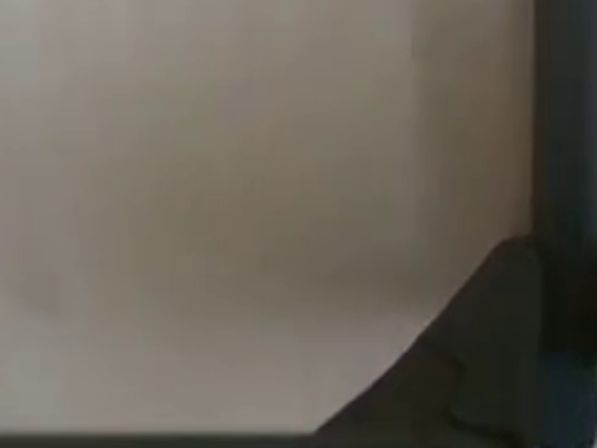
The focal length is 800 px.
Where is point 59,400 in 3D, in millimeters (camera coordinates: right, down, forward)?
(-27, 21, 105)

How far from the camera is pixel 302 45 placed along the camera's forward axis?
0.079 meters

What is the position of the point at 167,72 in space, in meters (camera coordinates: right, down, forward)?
(-0.012, -0.015, 0.082)

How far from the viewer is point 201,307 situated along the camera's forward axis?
0.097m

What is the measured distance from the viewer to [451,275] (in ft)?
0.282

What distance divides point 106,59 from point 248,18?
1.5 cm

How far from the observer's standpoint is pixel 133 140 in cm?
8.6

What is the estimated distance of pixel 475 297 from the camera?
8.4 cm

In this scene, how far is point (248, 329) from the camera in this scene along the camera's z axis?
0.097 meters

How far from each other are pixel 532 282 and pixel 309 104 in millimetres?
32

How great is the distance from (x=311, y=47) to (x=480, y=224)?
1.01 inches

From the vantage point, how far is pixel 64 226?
96 mm

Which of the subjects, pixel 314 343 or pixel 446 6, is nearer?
pixel 446 6

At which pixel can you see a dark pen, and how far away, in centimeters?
(573, 18), 7.3 centimeters

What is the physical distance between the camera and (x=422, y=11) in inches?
2.97

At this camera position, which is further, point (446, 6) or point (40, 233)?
point (40, 233)
